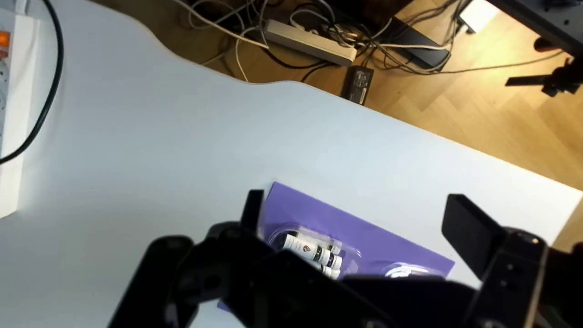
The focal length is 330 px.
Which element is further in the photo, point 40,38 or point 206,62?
point 206,62

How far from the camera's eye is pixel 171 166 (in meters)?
0.537

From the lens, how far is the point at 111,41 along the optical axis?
1.628 ft

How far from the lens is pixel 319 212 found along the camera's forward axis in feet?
1.774

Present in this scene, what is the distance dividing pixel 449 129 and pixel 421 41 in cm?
33.6

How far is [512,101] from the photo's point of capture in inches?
47.86

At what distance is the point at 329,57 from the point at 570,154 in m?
0.974

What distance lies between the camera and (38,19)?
48.4cm

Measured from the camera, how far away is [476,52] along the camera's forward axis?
3.880 ft

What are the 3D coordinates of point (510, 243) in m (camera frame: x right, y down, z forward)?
(0.073, 0.026, 0.112)

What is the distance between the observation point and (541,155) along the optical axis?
125.1 centimetres

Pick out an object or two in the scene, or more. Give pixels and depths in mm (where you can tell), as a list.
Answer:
- bottles (303, 248)
- counter (182, 136): 525 mm
- purple mat (378, 248): 550 mm

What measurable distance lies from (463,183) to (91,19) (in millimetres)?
610

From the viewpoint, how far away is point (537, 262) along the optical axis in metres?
0.097

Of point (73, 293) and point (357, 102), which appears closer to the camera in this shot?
point (73, 293)

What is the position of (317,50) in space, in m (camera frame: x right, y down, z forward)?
(0.081, -0.389, 1.126)

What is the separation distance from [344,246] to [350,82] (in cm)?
78.1

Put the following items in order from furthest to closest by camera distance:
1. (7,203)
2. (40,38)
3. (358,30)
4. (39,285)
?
(358,30) > (39,285) > (7,203) > (40,38)
